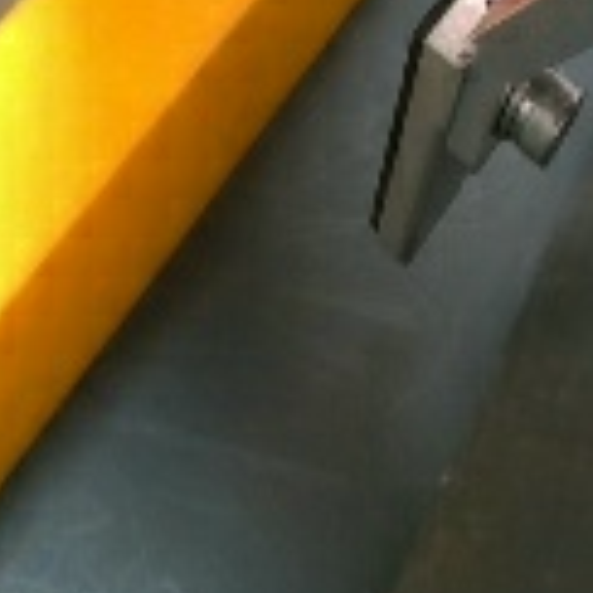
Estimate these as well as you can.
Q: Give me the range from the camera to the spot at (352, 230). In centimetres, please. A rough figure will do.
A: 17 cm
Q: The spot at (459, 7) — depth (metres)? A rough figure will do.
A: 0.10 m
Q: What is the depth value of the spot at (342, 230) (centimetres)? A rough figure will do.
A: 17 cm
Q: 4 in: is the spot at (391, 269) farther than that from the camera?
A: yes
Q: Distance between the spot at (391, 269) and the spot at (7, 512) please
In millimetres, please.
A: 88 mm
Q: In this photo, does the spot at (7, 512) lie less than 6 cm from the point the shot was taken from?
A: no
